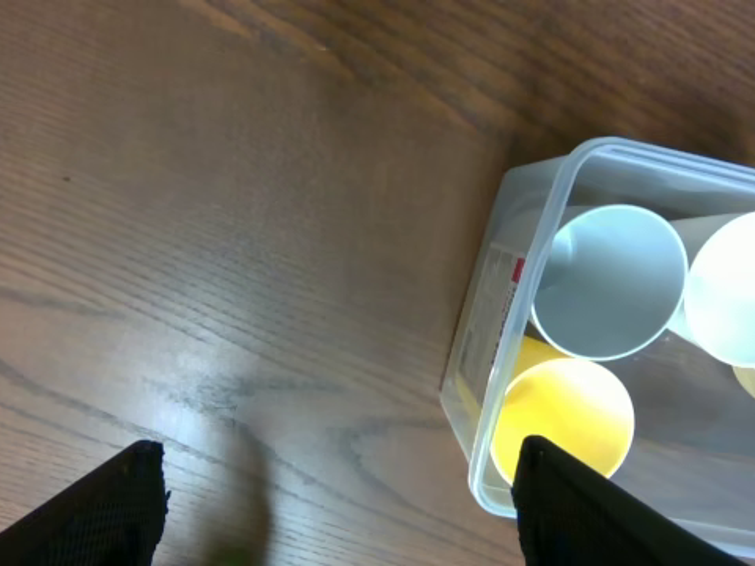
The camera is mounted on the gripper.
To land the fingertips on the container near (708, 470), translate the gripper 278 millimetres right, 216 millimetres down and 204 millimetres forward.
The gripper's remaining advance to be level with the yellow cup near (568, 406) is 153 millimetres.
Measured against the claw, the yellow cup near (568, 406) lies right.
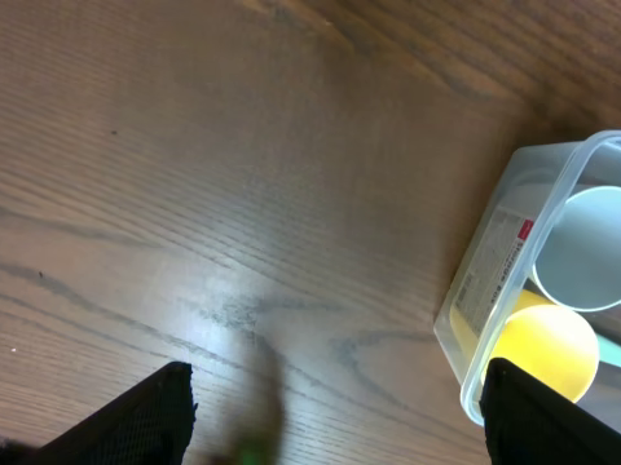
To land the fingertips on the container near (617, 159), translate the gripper 168 millimetres right, 4 millimetres up and 166 millimetres forward.
